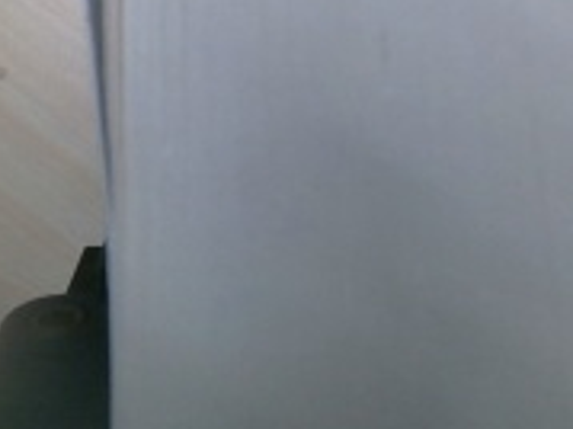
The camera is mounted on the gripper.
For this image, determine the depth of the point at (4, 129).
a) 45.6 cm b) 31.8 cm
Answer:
b)
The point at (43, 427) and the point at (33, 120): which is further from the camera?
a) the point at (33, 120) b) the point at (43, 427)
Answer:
a)
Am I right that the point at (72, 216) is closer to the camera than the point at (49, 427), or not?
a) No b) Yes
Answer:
a)
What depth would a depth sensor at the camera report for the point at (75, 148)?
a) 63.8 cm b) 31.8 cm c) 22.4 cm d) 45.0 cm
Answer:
b)
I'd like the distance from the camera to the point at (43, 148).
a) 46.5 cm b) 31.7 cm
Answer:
b)
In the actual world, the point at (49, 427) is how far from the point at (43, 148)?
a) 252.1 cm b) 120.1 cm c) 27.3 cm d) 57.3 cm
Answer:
c)
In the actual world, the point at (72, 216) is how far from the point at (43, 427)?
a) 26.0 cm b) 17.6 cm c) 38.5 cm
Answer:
a)
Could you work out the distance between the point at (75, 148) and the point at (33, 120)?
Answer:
2.5 cm
